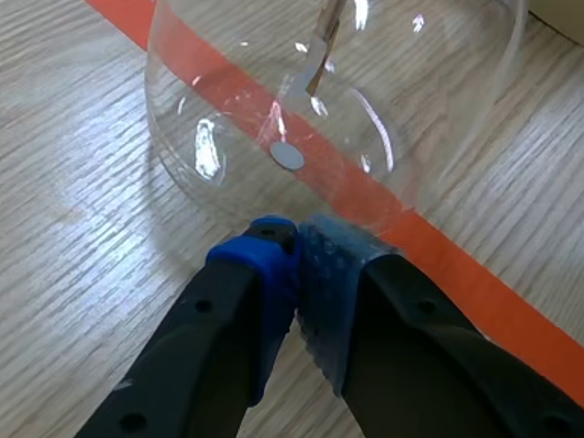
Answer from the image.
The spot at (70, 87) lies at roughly 7.6 inches from the camera.
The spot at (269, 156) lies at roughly 7.4 inches from the camera.
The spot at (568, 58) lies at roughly 10.3 inches from the camera.
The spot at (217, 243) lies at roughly 6.9 inches from the camera.
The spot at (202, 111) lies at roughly 7.5 inches from the camera.
